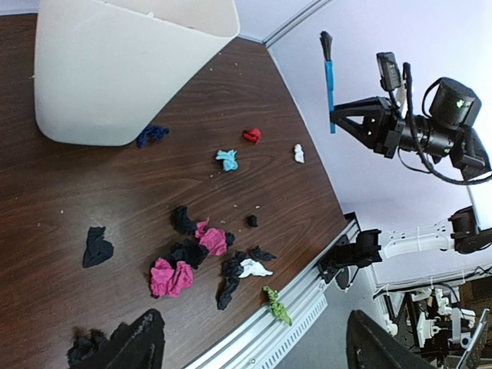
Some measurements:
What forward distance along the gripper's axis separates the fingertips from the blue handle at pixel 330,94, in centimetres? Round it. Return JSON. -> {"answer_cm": 30}
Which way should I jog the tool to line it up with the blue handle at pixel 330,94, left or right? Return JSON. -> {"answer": "right"}
